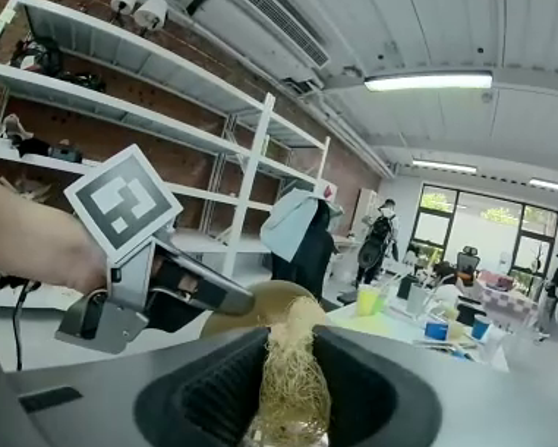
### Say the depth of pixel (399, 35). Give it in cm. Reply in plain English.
Along the camera's viewing axis, pixel (399, 35) is 150.8 cm out.

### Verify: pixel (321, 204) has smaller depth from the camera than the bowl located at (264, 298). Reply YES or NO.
NO

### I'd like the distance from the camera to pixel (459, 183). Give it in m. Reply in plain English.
Along the camera's viewing axis, pixel (459, 183) is 4.040 m out.

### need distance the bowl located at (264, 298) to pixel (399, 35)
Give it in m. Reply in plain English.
The bowl located at (264, 298) and pixel (399, 35) sit about 2.507 m from each other.

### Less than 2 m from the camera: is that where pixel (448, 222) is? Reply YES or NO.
NO

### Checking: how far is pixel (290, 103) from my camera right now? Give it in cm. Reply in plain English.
From where the picture was taken, pixel (290, 103) is about 280.9 cm away.

